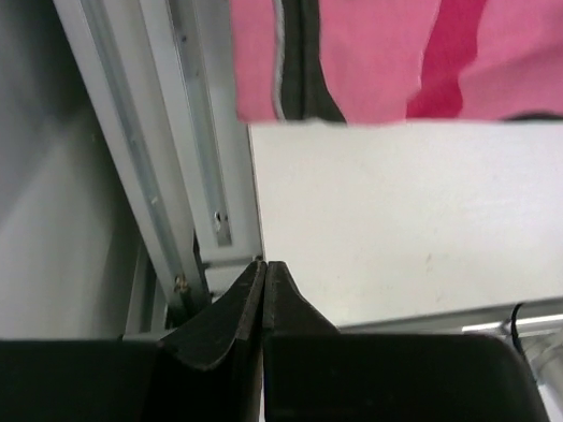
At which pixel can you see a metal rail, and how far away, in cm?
column 152, row 143, 21.3 cm
